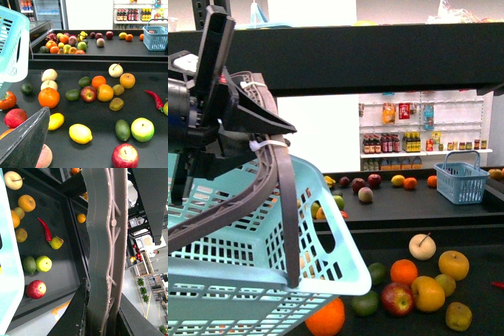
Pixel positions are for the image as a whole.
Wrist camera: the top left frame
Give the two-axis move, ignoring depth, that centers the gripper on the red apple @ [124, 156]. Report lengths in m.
Right by 0.062 m, down by 0.360 m
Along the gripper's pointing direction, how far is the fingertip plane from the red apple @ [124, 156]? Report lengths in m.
About 0.198 m
